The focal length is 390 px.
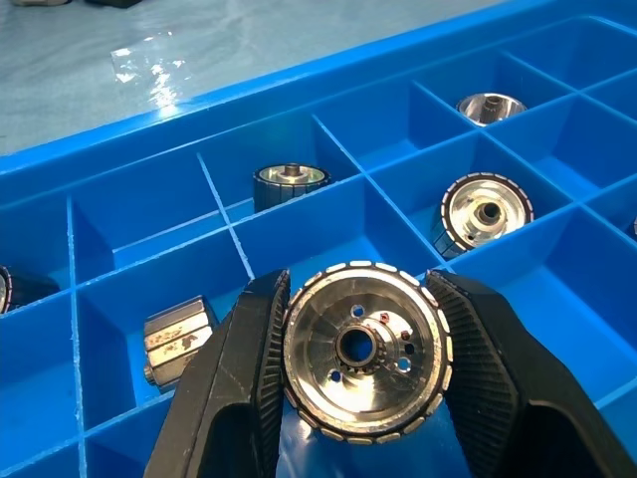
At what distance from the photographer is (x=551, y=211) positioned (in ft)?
0.48

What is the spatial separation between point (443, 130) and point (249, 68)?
0.605 feet

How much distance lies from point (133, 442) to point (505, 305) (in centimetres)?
10.4

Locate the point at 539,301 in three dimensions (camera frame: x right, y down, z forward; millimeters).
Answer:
(89, 25, 153)

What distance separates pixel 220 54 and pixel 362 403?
0.32 meters

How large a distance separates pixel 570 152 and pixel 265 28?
0.901 ft

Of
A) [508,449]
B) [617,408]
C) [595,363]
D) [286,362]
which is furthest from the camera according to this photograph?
[595,363]

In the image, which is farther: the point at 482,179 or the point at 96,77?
the point at 96,77

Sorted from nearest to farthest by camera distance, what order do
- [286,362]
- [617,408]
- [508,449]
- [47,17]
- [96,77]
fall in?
[508,449] < [286,362] < [617,408] < [96,77] < [47,17]

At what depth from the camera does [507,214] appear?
0.15m

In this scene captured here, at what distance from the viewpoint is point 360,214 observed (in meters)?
0.16

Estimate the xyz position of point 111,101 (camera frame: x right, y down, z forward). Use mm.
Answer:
(-150, -102, 293)

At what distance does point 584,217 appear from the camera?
0.14m

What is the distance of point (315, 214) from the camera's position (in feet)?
0.50

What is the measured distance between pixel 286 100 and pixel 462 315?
12.2 centimetres

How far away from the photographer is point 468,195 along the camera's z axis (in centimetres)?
15.2

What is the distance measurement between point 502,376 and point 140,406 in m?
0.09

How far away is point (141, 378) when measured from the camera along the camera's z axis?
141 mm

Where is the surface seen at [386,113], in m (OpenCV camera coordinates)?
(0.036, -0.061, 0.193)

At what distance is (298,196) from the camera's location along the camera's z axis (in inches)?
6.12

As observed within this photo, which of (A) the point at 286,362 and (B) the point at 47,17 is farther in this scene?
(B) the point at 47,17

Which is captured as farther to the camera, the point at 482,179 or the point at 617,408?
the point at 482,179

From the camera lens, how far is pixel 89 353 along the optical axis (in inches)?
4.70
